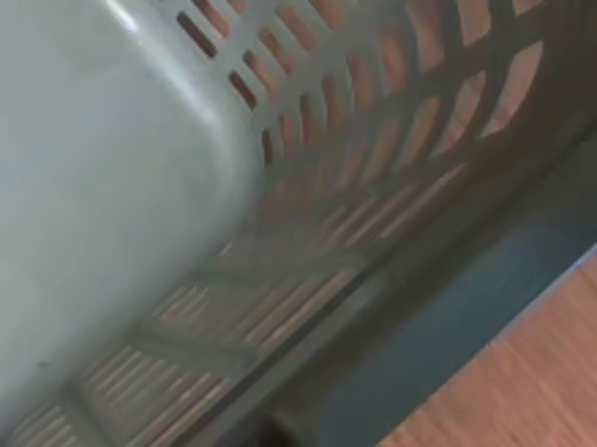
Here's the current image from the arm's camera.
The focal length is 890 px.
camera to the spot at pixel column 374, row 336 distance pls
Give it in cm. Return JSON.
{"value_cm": 16.9}

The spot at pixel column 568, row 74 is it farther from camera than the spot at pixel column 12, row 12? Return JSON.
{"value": false}

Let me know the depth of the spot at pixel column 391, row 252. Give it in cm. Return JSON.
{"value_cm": 19.7}

